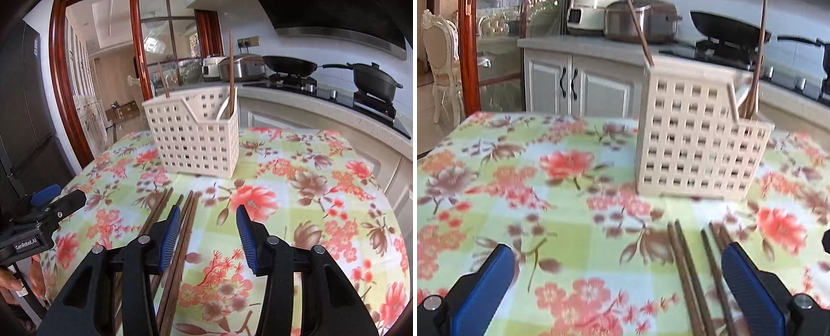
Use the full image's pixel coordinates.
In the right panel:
camera to the chopsticks at pixel (701, 304) longer than camera to the surface at (464, 231)?
(A) No
(B) Yes
A
How far away from the viewer does the surface at (667, 48) sit?
(A) 182.3 cm
(B) 98.1 cm
B
Tell me how far it is between the desk at pixel (577, 192) and the chopsticks at pixel (701, 304).
(A) 36.9 cm
(B) 18.7 cm
B
